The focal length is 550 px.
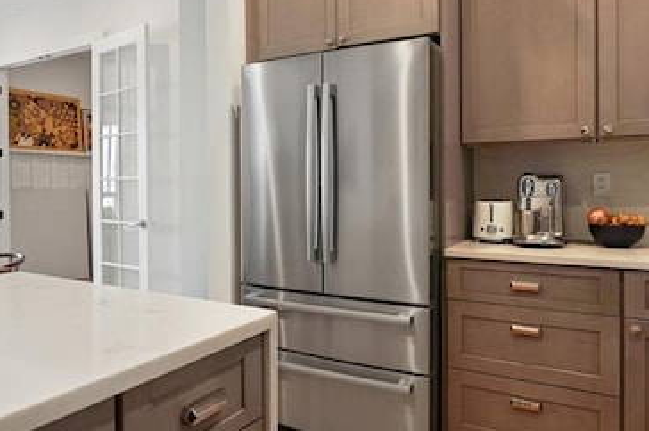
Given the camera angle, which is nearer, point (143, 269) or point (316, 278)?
point (316, 278)

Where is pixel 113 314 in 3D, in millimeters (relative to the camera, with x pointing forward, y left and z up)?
(1163, 463, -216)

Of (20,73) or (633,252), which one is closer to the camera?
(633,252)

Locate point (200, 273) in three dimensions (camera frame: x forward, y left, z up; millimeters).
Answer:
(3782, 874, -401)

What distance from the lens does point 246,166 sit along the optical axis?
2590 millimetres

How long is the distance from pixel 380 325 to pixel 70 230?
4.78 meters

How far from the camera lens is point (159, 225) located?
3961 millimetres

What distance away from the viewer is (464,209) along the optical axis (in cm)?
277

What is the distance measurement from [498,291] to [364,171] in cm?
71

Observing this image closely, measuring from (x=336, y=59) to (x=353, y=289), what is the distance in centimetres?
99

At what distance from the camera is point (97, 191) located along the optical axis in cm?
406

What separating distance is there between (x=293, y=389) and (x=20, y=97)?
4.69 meters

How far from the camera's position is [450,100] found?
8.14ft

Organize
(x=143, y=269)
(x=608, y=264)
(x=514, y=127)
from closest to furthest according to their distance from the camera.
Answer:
(x=608, y=264)
(x=514, y=127)
(x=143, y=269)

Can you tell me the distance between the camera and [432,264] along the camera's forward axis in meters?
2.33

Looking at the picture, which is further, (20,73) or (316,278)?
(20,73)

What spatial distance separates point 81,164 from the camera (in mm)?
6189

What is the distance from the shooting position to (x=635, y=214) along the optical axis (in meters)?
2.60

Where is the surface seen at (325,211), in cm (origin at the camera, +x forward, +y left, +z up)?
(241, 1, 2)

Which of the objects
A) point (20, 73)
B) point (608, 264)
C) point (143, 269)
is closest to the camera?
point (608, 264)

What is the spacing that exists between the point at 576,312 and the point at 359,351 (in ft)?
2.77

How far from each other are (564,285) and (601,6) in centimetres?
115

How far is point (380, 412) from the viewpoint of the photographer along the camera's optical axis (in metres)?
2.39
